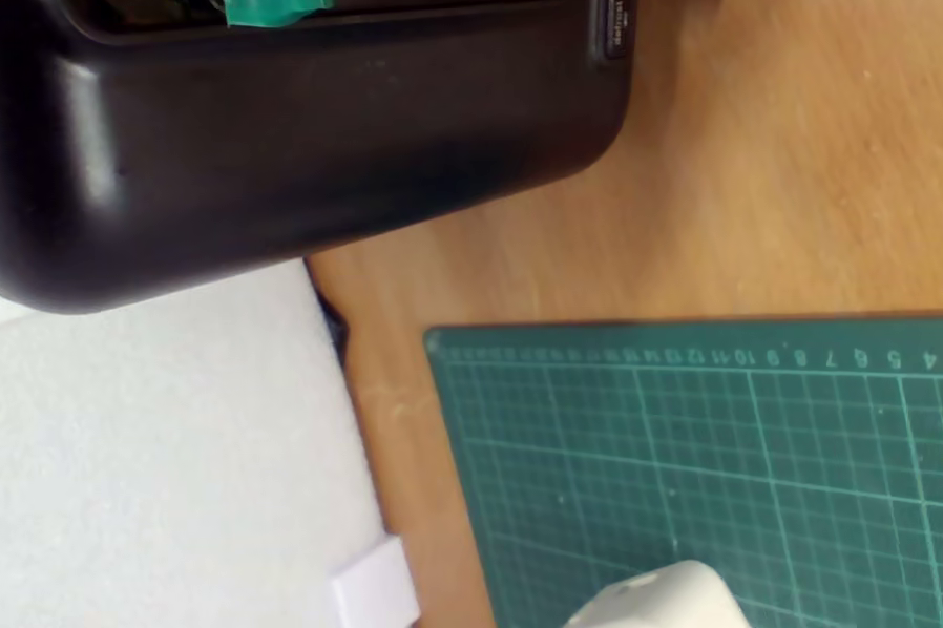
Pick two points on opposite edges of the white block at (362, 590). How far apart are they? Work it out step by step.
Physical span ≈ 6.5 cm
Endpoints: (336, 597), (410, 579)
Span in pixels = √((410 − 336)² + (597 − 579)²) = 76 px
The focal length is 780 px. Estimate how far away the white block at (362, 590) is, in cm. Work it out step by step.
Distance from the camera = focal length × physical span ÷ span in pixels = 780 × 6.5 ÷ 76 = 66.7 cm
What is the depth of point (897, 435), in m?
0.350
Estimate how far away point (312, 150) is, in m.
0.250
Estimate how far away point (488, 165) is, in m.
0.309
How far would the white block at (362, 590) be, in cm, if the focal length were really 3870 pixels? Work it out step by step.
Distance from the camera = focal length × physical span ÷ span in pixels = 3870 × 6.5 ÷ 76 = 331.0 cm
